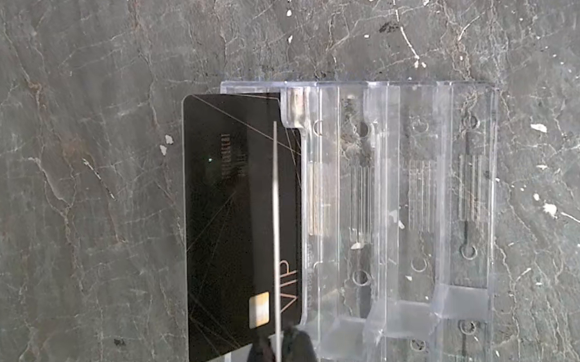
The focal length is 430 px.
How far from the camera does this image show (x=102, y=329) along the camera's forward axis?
30.6 centimetres

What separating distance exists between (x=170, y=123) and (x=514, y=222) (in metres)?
0.197

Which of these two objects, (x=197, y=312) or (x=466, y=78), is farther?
(x=466, y=78)

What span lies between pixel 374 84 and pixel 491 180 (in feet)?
0.241

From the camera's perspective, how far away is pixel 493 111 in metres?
0.212

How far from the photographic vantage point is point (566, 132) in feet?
0.674

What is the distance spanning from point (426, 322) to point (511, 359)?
0.042 meters

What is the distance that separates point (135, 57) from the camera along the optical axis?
261 millimetres

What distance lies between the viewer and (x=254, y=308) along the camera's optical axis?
0.165 m

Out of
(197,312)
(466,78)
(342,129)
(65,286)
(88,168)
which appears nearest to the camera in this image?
(197,312)

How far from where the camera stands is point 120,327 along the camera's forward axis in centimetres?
30.2

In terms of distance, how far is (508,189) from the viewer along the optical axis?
0.218m

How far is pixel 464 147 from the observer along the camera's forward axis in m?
0.219

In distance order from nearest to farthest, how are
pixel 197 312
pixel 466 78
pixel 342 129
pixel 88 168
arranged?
pixel 197 312 → pixel 466 78 → pixel 342 129 → pixel 88 168

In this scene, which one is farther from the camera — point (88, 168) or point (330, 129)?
point (88, 168)

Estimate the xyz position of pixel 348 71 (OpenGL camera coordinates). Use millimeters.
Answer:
(32, 57, -227)

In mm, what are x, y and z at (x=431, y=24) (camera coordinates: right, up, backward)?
(72, 75, -211)

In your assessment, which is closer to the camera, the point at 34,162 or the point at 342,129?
the point at 342,129

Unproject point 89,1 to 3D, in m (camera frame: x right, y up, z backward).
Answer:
(-0.130, 0.110, -0.264)

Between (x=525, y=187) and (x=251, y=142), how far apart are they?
0.469ft

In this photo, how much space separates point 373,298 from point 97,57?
0.714 feet

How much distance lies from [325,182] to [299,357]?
0.160 meters

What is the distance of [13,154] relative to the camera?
303mm
